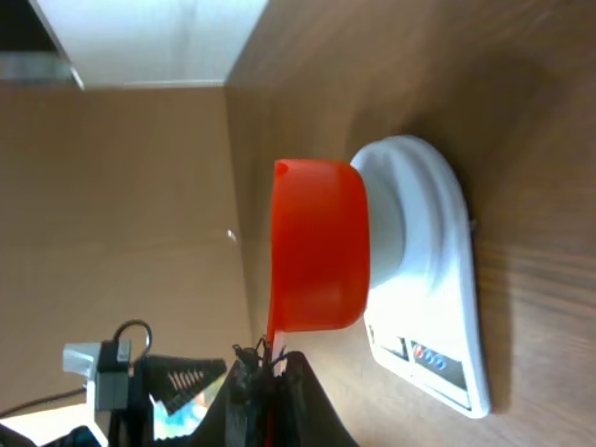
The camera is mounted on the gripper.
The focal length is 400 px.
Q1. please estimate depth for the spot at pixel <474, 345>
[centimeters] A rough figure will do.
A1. 30cm, roughly.

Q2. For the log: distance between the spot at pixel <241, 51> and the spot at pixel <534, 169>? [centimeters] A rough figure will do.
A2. Estimated: 77cm.

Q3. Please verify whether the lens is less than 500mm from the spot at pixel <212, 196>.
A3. No.

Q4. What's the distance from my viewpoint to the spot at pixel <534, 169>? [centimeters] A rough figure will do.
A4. The depth is 25cm.

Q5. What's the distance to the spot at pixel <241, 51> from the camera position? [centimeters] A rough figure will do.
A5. Roughly 89cm from the viewpoint.

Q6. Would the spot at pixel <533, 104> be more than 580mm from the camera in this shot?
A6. No.

